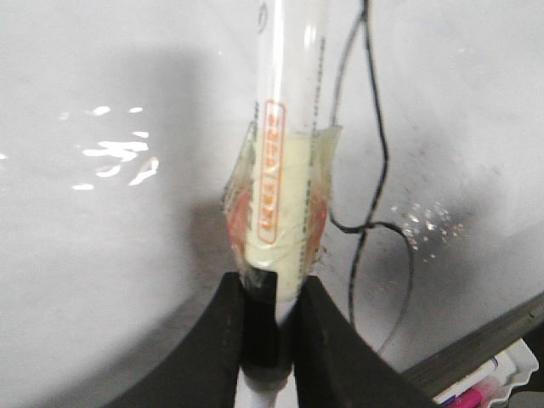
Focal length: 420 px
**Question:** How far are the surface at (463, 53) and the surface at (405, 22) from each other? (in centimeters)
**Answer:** Straight line: 4.5 centimeters.

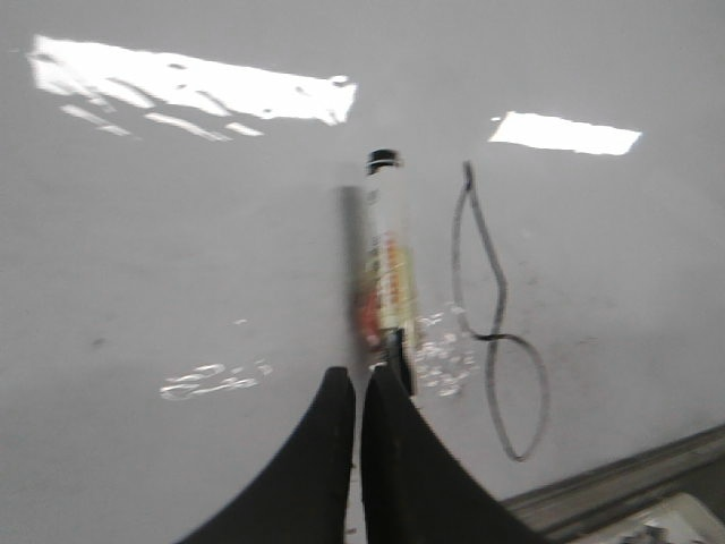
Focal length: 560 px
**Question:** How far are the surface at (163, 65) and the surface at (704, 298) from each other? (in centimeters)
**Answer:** Straight line: 40.1 centimeters.

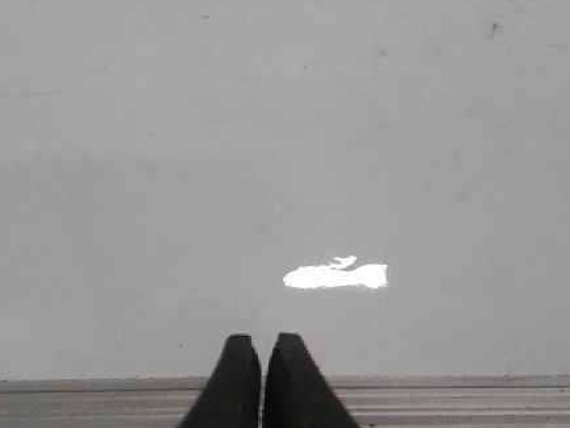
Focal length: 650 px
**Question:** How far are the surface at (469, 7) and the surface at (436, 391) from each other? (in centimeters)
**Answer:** Straight line: 10.1 centimeters.

